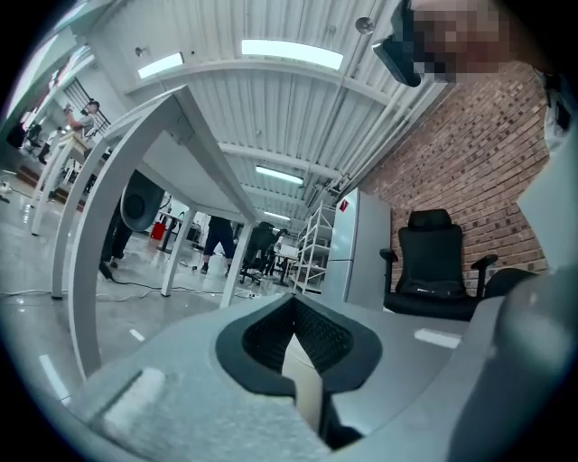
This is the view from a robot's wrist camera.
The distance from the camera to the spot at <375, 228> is 136.7 centimetres.
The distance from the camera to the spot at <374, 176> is 211.5 centimetres.
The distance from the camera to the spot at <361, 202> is 142.0 centimetres.
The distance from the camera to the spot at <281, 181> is 407.6 centimetres.
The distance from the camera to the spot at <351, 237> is 130.0 centimetres.
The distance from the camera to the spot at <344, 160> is 269.3 centimetres.
